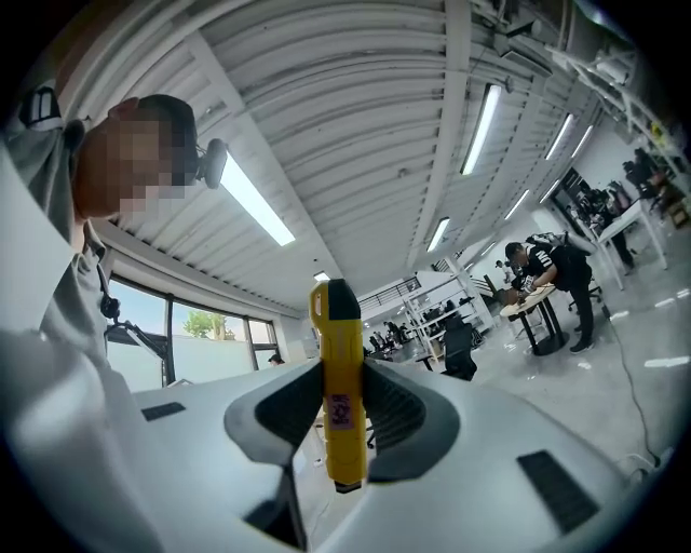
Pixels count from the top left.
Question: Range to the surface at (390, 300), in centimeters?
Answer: 520.9 cm

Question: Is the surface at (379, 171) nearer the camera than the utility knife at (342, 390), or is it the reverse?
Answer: the utility knife at (342, 390)

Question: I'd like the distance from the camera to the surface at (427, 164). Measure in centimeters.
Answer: 186.2 cm

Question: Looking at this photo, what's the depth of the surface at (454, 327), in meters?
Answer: 1.999 m

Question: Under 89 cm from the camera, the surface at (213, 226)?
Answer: no

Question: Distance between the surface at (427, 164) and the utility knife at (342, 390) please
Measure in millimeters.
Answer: 2725 mm

